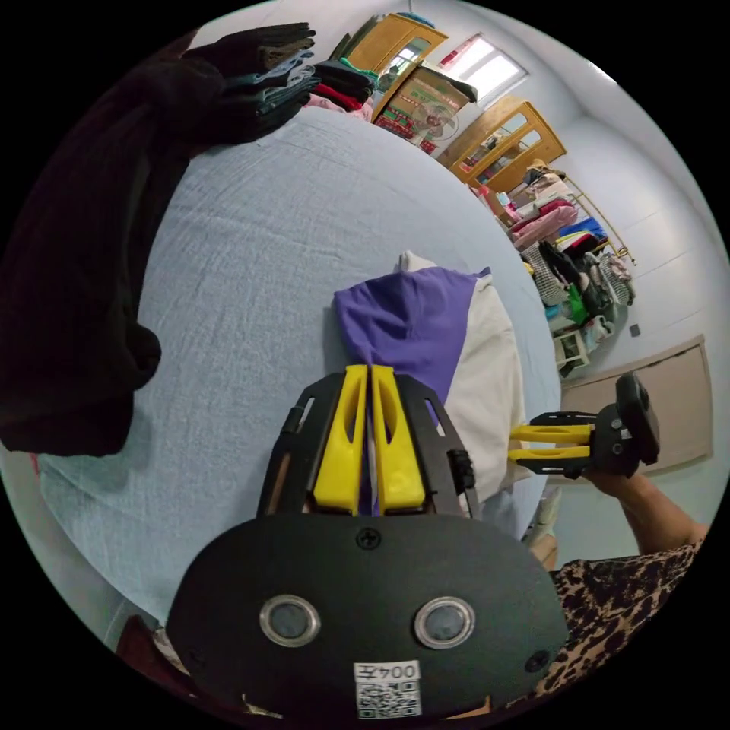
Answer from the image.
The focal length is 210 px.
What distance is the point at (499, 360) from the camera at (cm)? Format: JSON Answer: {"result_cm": 26.6}
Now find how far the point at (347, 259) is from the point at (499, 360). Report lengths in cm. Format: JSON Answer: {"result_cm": 23.8}
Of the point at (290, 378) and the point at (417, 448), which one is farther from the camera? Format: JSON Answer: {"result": "point at (290, 378)"}
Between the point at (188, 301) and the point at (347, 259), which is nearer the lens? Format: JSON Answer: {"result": "point at (188, 301)"}
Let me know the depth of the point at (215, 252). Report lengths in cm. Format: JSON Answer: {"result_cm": 15.5}
